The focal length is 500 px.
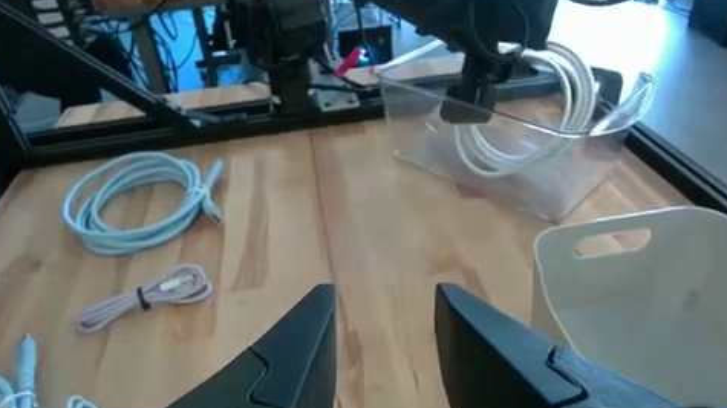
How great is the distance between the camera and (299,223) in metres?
0.495

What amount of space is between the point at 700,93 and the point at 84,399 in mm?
2893

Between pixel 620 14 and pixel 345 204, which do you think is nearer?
pixel 345 204

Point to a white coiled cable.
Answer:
[522, 112]

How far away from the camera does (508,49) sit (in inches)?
17.58

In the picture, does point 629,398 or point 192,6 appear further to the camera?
point 192,6

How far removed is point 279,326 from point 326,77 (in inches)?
26.00

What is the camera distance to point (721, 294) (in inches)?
13.53

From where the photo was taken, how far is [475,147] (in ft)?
1.625

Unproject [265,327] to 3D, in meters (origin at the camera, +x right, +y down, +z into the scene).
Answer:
(-0.078, 0.098, 0.389)

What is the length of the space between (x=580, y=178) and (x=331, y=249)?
0.804 feet

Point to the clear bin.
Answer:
(534, 168)

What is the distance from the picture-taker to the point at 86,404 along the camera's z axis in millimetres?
327

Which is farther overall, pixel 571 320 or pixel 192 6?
pixel 192 6

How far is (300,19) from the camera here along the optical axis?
0.574 meters

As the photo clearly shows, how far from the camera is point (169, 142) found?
64.3 cm

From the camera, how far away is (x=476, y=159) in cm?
50.5

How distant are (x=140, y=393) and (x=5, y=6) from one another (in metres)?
0.456

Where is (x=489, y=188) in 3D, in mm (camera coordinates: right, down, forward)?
(126, -15, 510)
